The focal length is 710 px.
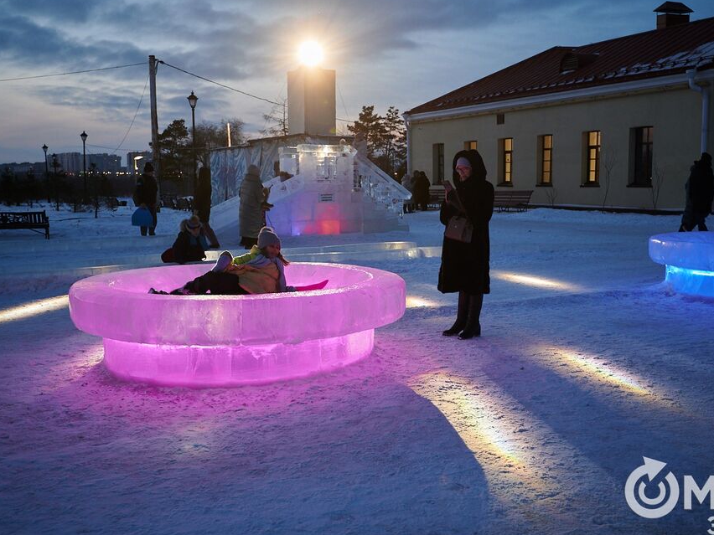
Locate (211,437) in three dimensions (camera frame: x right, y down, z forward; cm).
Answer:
(-87, 101, 426)

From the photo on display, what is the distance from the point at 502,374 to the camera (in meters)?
5.49

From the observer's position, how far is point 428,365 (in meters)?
5.80

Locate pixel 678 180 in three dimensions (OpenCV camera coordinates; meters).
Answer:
(10.43, -2.83, 22.81)

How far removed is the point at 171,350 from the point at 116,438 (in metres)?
1.05

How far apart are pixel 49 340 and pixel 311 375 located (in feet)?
9.58

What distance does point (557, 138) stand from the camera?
89.6 feet

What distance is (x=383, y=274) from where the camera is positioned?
6406 millimetres

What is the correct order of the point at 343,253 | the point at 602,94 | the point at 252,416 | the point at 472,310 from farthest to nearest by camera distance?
the point at 602,94 > the point at 343,253 > the point at 472,310 > the point at 252,416

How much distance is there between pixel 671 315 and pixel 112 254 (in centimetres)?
1028

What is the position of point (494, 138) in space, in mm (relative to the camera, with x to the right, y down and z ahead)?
(5873, -5498, 30126)

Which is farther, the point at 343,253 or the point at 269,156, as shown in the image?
the point at 269,156

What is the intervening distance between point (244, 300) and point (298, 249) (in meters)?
8.44

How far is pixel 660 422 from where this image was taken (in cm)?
436

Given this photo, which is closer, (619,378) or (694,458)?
(694,458)

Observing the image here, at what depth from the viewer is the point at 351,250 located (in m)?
13.6

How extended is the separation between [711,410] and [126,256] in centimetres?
1004

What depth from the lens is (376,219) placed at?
18.3m

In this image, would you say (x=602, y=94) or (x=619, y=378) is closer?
(x=619, y=378)

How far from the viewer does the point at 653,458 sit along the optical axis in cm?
381

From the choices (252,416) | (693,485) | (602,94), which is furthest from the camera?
(602,94)

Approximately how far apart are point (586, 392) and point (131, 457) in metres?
3.06

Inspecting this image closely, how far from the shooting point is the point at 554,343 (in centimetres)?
648
